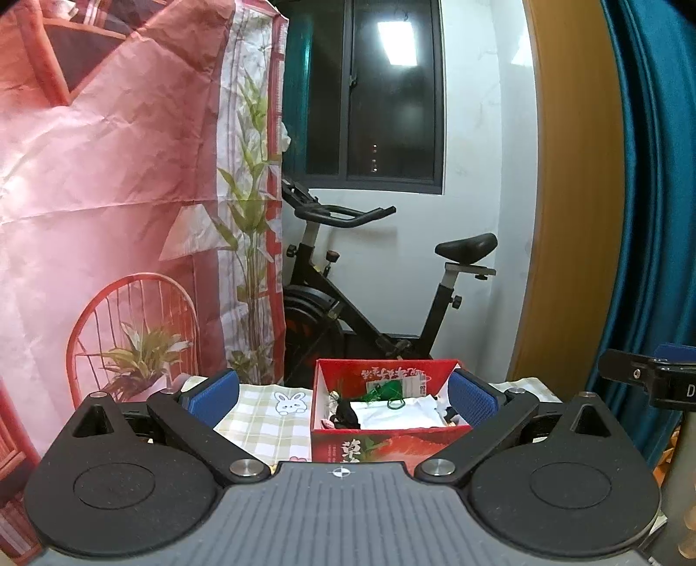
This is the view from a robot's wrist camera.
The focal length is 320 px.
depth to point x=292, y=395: 75.1 cm
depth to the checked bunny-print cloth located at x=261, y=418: 65.0 cm
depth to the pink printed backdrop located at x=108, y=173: 45.6 cm
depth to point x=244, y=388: 75.9 cm
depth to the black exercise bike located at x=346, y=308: 135.9 cm
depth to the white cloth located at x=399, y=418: 51.6 cm
